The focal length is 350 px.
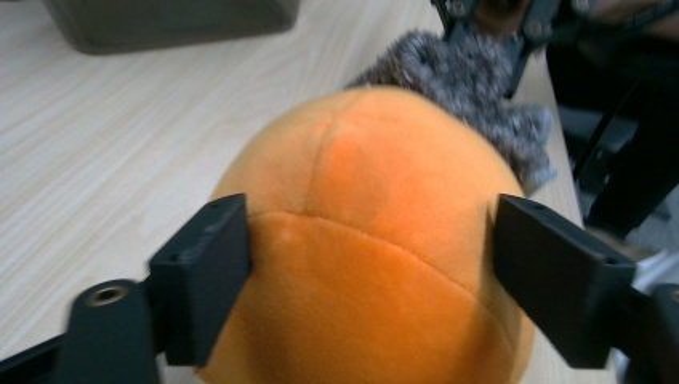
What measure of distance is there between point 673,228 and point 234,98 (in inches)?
57.25

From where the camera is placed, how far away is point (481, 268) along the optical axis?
9.2 centimetres

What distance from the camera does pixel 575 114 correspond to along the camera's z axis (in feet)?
4.299

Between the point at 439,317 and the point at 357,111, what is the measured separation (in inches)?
2.36

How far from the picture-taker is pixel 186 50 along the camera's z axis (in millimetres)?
298

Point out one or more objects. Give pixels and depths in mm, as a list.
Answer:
- ball (377, 240): 86 mm

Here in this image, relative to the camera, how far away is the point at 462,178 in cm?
9.7

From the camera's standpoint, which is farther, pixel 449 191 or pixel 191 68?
pixel 191 68

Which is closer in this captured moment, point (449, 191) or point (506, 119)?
point (449, 191)

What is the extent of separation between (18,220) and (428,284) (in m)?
0.212

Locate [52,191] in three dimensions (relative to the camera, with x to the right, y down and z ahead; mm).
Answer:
(-162, -1, 194)

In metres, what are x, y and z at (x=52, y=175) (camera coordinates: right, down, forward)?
(-0.167, -0.010, 0.201)

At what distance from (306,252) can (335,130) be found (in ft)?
0.112

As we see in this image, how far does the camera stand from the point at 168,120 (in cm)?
24.1

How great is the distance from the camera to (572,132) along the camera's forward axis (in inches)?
53.81

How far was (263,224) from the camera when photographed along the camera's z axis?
0.093 m

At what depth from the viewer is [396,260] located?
3.37 inches

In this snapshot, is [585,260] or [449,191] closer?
[585,260]
